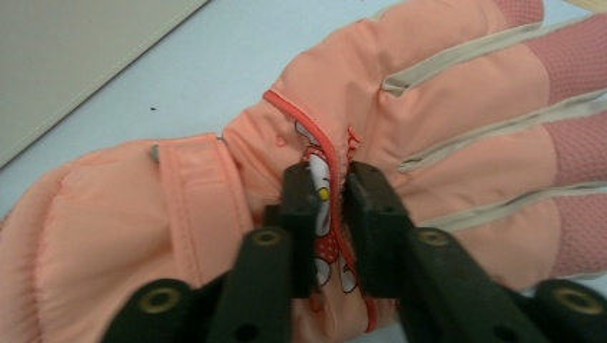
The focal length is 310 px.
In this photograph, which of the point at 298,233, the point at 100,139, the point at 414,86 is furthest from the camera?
the point at 100,139

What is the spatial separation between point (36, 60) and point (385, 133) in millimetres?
197

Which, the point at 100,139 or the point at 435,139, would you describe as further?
the point at 100,139

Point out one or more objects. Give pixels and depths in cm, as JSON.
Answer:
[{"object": "pink glove", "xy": [401, 135], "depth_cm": 11.8}]

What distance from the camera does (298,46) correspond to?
168mm

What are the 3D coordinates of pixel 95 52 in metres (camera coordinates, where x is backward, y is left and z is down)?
(-0.175, 0.118, -0.068)

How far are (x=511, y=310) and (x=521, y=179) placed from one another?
0.242 feet

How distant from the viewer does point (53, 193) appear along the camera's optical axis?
0.110 m

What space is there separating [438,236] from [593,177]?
0.271 ft

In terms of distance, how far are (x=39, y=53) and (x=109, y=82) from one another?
1.74 inches

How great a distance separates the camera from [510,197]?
10.6cm

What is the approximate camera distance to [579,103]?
125mm

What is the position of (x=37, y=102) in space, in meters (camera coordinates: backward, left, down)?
(-0.165, 0.141, -0.037)

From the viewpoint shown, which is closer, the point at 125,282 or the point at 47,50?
the point at 125,282

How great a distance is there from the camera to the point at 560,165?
10.7 cm

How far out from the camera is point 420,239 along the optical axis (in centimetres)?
6.9

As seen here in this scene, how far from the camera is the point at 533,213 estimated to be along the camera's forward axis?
0.333ft

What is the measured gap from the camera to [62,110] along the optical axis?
0.542ft
